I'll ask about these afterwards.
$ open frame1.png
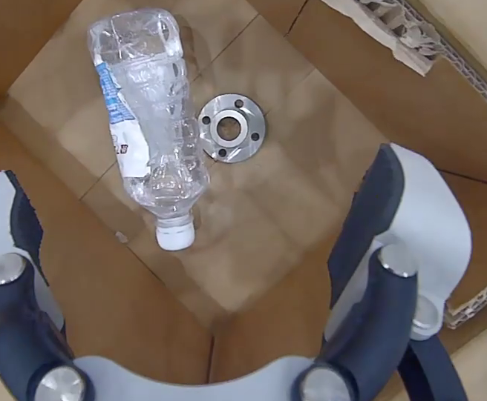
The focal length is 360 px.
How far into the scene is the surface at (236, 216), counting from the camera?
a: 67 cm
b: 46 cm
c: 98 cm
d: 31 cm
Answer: d
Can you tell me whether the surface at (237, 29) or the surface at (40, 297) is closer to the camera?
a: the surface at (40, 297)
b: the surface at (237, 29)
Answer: a
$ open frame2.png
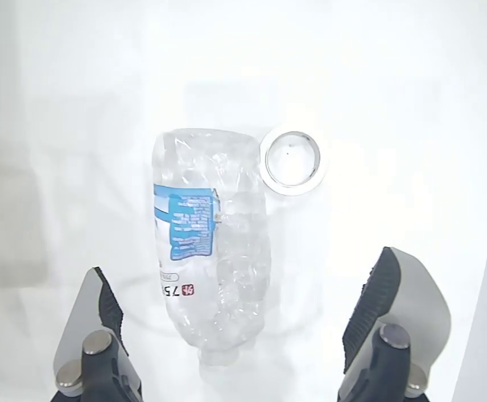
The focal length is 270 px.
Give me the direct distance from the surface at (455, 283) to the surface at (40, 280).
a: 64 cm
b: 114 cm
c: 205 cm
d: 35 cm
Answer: d
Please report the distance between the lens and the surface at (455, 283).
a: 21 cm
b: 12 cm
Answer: a
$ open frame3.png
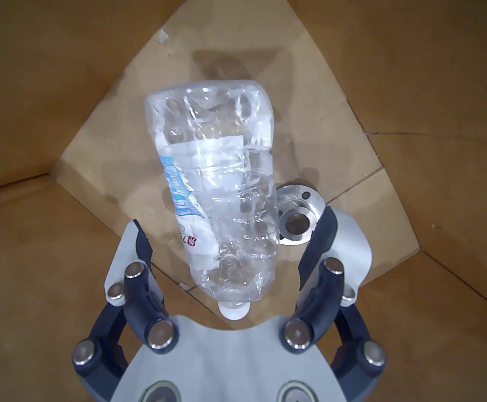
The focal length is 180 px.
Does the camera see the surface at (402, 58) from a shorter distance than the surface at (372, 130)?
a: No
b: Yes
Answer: b
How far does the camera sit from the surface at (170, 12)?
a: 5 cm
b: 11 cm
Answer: b
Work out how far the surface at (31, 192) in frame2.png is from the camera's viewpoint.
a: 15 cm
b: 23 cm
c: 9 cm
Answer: b
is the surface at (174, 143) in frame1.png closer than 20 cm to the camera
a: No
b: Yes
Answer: a
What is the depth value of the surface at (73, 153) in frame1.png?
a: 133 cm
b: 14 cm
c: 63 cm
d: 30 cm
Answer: d
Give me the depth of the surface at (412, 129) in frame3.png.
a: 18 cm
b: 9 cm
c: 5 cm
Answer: b
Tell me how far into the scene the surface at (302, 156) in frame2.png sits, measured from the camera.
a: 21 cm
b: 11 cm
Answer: a
